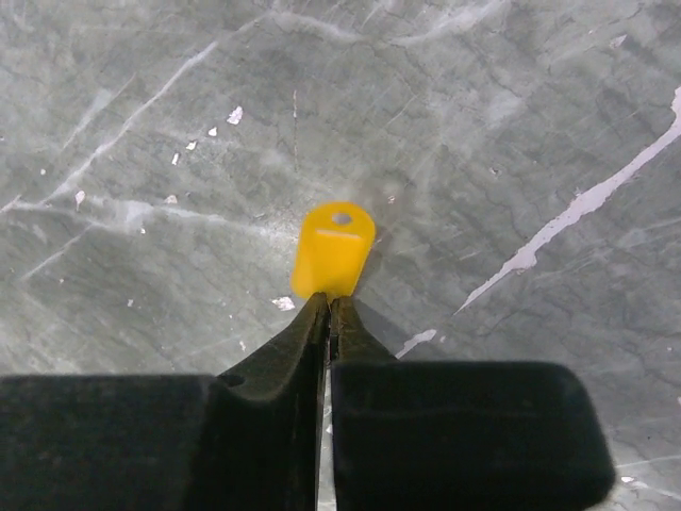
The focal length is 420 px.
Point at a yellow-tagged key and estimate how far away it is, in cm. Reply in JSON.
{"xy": [338, 231], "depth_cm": 13.3}
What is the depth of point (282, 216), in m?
0.15
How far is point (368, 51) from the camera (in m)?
0.13
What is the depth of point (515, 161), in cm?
12.4
